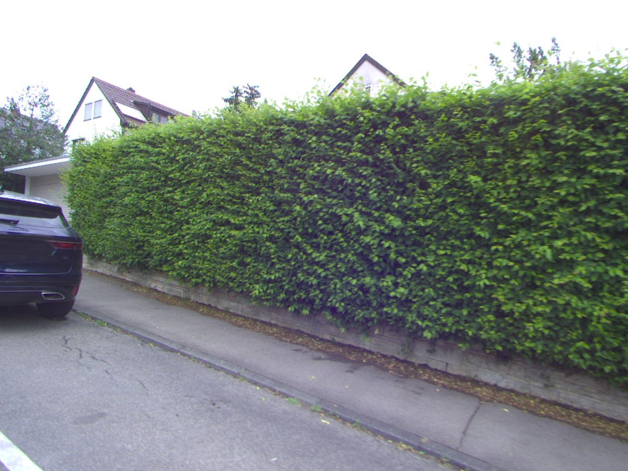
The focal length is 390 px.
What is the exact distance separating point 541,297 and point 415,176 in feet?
6.13

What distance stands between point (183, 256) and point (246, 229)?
1.75 meters

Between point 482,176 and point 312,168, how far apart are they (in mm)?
2257

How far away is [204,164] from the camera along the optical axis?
21.1 ft

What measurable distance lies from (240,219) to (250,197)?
1.39 feet

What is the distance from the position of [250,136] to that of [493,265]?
3686mm

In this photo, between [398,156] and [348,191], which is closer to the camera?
[398,156]

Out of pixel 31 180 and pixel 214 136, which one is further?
pixel 31 180

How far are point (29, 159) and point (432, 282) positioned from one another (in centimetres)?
2272

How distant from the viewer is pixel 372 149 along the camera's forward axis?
4.90 meters

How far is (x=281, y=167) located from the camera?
5.67 m

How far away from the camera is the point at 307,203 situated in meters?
5.20

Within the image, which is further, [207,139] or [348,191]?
[207,139]

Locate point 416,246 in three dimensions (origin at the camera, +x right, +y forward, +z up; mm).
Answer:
(1225, 4566, -126)

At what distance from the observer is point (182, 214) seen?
6.81m

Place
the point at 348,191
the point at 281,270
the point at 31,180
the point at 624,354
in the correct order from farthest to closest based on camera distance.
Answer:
the point at 31,180, the point at 281,270, the point at 348,191, the point at 624,354

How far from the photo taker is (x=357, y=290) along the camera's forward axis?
4.86 metres

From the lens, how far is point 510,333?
3.97 m

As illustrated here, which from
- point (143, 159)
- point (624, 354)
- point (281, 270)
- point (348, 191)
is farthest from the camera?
point (143, 159)

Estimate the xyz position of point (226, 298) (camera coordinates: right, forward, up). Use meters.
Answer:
(-1.57, 7.02, -1.09)

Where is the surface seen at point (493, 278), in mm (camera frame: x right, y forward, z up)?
(1927, 4035, -444)

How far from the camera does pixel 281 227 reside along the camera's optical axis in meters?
5.61

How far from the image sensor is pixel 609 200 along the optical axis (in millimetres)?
3499
